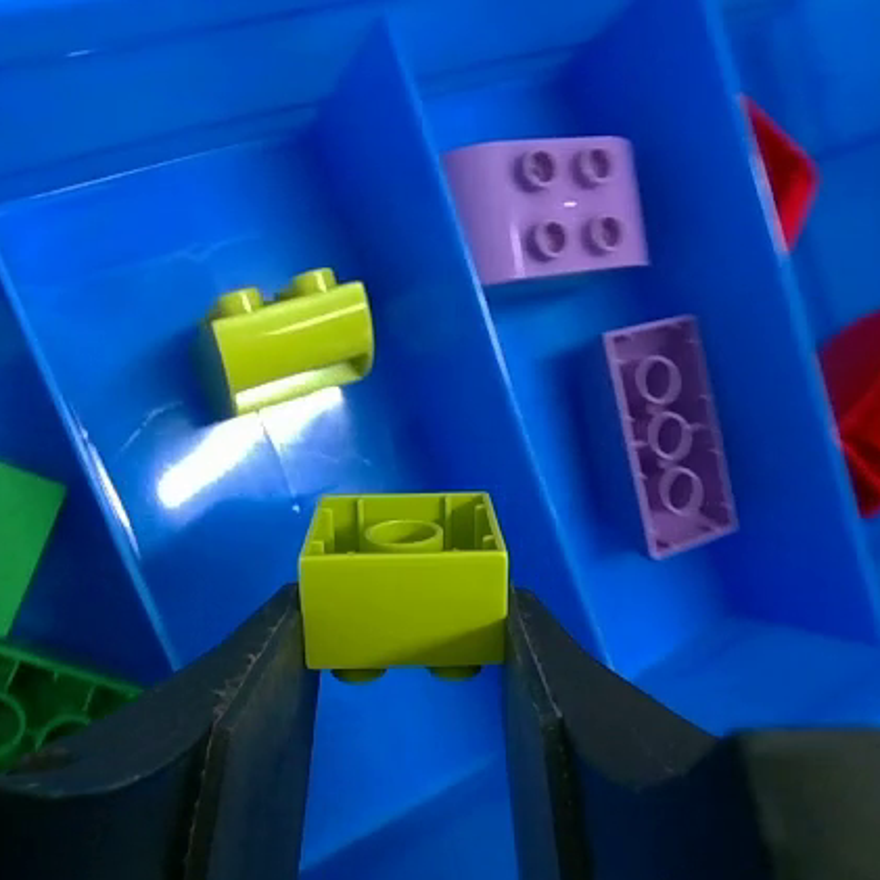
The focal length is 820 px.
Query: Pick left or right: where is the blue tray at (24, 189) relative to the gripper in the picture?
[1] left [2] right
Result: [1] left
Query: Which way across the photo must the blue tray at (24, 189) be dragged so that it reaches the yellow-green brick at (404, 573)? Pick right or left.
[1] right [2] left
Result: [1] right
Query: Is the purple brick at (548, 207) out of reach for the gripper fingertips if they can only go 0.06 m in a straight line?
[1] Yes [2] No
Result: [1] Yes
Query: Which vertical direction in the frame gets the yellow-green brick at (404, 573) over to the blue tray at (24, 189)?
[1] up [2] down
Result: [1] up
